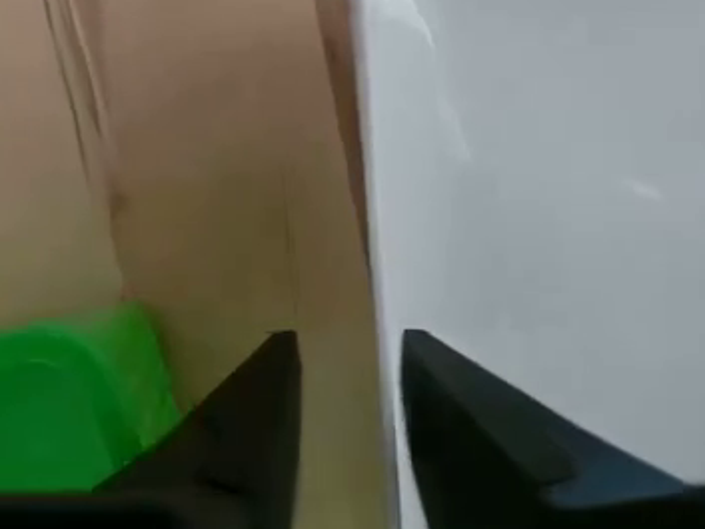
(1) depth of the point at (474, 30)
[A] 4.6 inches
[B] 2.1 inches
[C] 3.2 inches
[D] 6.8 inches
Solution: A
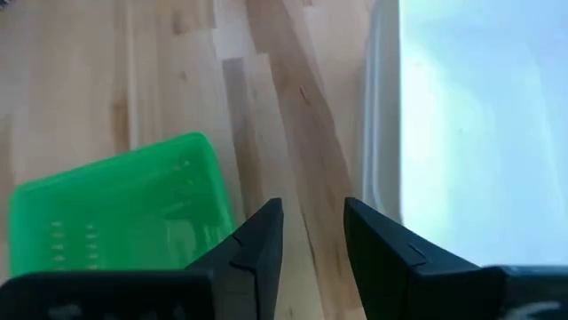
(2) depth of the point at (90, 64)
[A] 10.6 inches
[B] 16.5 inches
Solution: A
